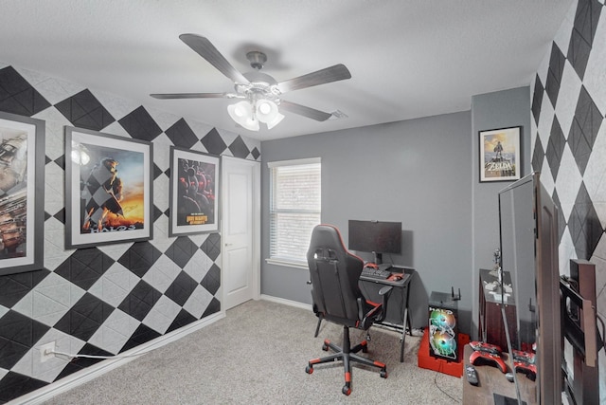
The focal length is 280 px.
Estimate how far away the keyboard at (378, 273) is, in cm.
288.5
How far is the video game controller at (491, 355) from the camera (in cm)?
154.3
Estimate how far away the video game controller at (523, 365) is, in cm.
91.7
